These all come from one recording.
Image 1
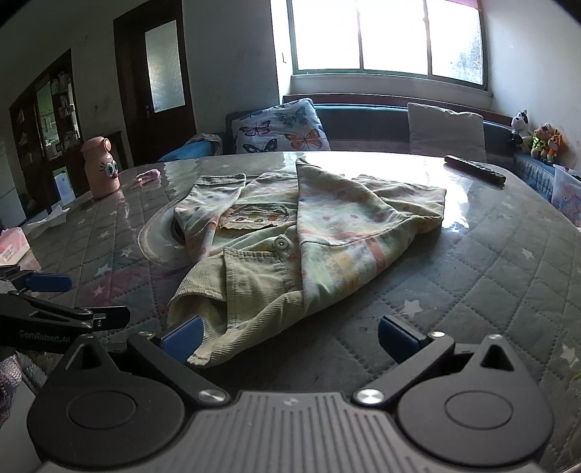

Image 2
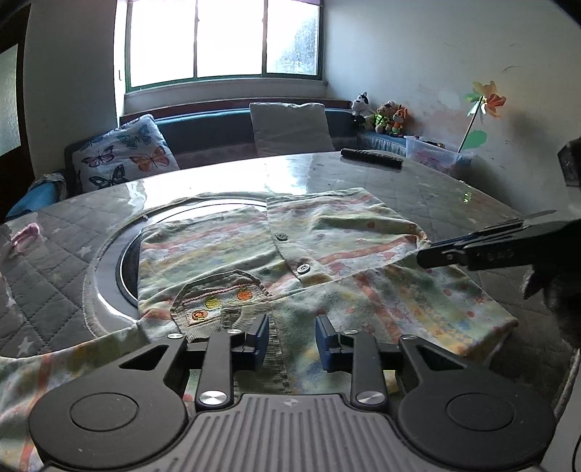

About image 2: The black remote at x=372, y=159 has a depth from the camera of two feet.
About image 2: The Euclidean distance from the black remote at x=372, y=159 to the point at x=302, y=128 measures four feet.
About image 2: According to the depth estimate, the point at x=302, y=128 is six feet from the camera.
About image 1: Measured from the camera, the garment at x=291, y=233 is one foot away.
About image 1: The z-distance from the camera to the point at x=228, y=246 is one foot.
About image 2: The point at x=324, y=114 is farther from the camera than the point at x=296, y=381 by six feet.
